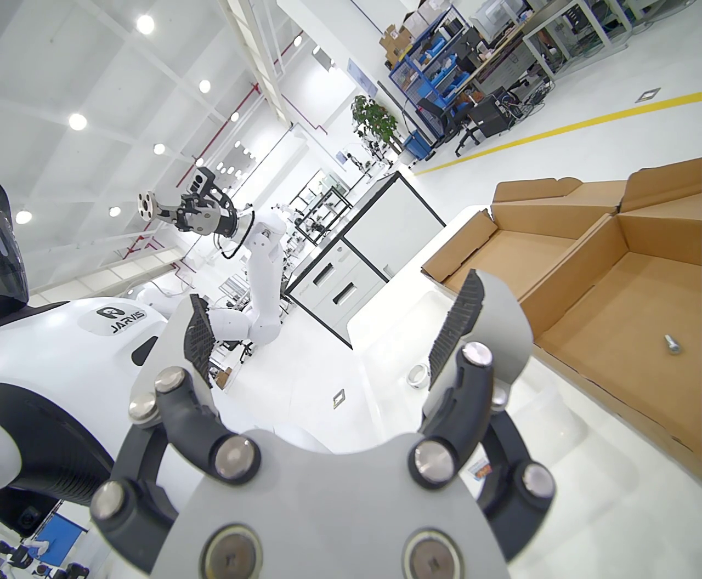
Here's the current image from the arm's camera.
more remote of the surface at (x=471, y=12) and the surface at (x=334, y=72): the surface at (x=334, y=72)
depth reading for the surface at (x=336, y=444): 168 cm
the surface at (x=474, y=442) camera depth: 6 cm
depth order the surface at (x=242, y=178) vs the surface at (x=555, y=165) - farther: the surface at (x=242, y=178)
